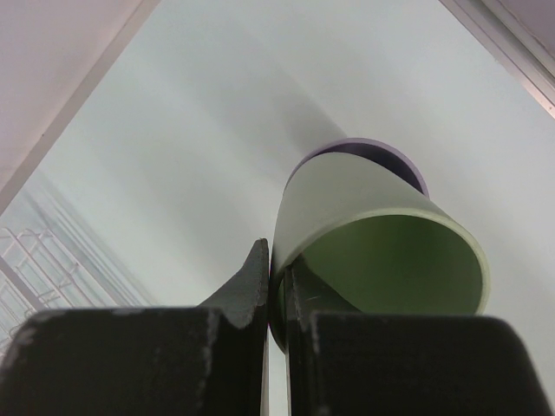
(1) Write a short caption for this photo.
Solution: A black gripper holds a pale green cup by its rim, with a purple cup just behind it on a white surface.
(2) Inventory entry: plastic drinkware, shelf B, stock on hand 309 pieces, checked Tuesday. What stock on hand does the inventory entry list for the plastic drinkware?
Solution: 309 pieces
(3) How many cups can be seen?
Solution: Two
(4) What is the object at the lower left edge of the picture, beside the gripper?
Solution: A wire rack
(5) Any idea how far the pale green cup located at [373, 225] is from the surface at [44, 119]? Answer in a sentence.
Solution: The pale green cup located at [373, 225] and the surface at [44, 119] are 17.2 inches apart.
(6) If I'm looking through this camera, how far away is the surface at [2, 121]? Answer in a sentence.
Solution: Seen from the camera, the surface at [2, 121] lies at a depth of 15.0 inches.
